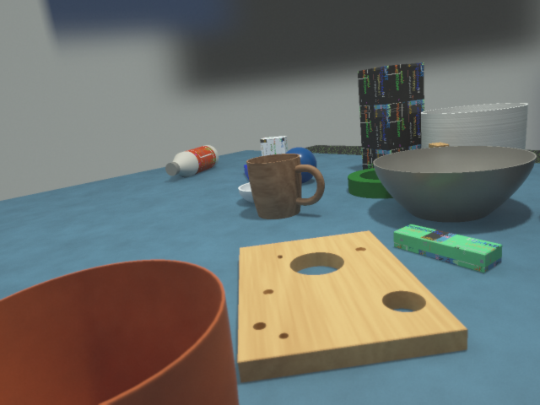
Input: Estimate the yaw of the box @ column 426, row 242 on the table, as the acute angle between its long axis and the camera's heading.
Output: 33 deg
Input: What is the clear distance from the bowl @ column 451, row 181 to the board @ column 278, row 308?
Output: 7 cm
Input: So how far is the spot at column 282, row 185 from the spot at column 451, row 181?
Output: 20 cm
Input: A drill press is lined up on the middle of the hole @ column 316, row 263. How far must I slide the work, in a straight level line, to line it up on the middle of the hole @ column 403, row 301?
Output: 9 cm
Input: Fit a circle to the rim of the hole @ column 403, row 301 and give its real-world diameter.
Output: 3 cm
